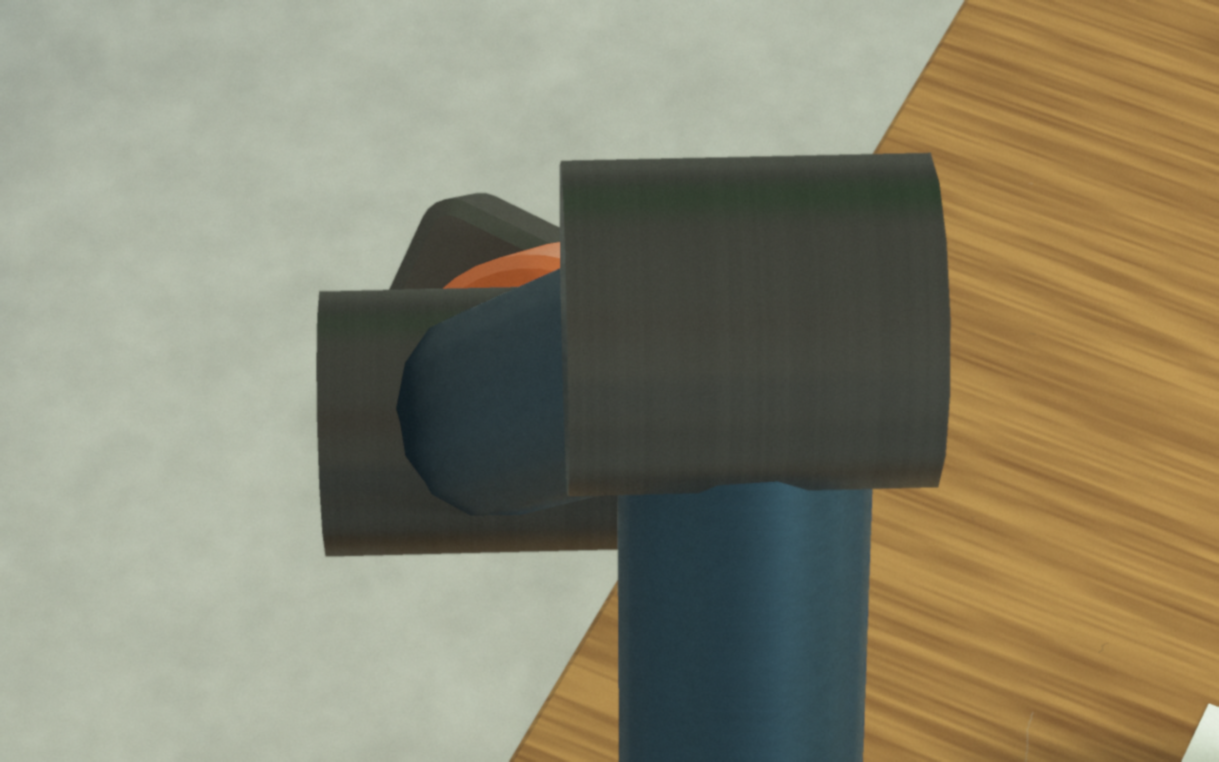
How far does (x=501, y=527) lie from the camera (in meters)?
0.774

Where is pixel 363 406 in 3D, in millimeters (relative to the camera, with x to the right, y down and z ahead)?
(-51, 5, 763)

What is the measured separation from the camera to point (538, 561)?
90.63 inches

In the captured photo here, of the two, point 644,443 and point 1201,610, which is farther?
point 1201,610

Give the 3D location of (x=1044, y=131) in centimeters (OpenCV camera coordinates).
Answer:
(14.7, -8.4, 125.7)

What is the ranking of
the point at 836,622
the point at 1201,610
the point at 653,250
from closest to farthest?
the point at 653,250
the point at 836,622
the point at 1201,610

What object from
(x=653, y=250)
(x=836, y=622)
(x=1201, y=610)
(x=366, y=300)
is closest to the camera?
(x=653, y=250)

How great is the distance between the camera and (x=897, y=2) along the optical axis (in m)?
2.612

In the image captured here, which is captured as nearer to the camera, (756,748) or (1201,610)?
(756,748)

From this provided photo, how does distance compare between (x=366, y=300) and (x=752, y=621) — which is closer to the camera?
(x=752, y=621)

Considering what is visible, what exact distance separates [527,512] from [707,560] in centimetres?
14.3

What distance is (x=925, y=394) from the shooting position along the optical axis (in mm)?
603

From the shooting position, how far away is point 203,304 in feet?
7.977

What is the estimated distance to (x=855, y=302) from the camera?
60.0 cm

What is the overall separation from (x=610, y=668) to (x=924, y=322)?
0.527 metres

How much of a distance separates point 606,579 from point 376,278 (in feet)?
0.941

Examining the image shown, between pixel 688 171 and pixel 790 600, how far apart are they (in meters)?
0.076

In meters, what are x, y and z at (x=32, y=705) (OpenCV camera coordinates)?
(-0.346, 0.195, 2.231)

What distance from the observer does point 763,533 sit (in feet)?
2.045

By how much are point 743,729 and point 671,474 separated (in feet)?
0.180

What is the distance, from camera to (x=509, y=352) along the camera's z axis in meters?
0.688

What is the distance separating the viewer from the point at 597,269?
1.971ft

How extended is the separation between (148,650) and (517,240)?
4.479 ft
